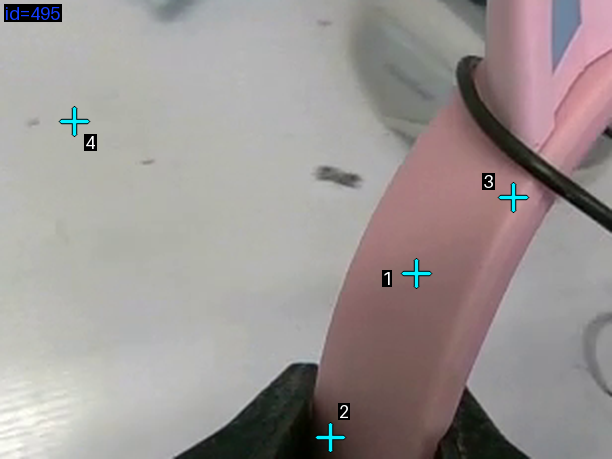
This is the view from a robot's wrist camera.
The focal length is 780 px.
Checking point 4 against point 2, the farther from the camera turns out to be point 4.
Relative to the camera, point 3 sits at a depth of 101 mm.
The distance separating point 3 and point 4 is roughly 425 mm.
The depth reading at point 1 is 107 mm.
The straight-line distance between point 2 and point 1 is 30 mm.
